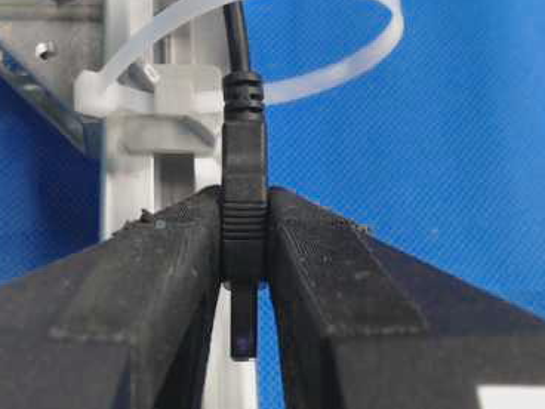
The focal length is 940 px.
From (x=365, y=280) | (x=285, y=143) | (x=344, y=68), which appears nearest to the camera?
(x=365, y=280)

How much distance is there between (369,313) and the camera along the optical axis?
8.4cm

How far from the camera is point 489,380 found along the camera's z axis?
0.071 meters

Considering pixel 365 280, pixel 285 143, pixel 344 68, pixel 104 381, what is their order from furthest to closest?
pixel 285 143, pixel 344 68, pixel 365 280, pixel 104 381

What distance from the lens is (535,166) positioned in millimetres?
238

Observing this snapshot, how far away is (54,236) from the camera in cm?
21.2

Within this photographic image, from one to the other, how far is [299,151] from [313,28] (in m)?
0.036

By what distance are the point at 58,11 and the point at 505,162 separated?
11.5cm

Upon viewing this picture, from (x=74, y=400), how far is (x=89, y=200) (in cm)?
15.2

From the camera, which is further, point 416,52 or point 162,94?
point 416,52

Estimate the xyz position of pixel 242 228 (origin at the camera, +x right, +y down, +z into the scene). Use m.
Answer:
(-0.005, 0.004, 0.152)

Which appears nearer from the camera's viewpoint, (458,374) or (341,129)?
(458,374)

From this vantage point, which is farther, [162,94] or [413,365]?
[162,94]

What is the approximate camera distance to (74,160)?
0.722 feet

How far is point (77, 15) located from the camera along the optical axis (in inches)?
8.32

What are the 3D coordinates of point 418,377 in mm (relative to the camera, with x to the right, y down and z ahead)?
(11, 13, 72)

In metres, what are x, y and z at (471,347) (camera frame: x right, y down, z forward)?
(0.016, 0.011, 0.075)

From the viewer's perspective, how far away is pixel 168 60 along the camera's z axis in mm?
204

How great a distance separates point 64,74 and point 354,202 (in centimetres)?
7.5

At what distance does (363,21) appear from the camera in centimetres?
24.8

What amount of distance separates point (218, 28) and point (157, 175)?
36mm

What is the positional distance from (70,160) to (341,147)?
0.066 m

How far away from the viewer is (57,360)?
0.073m
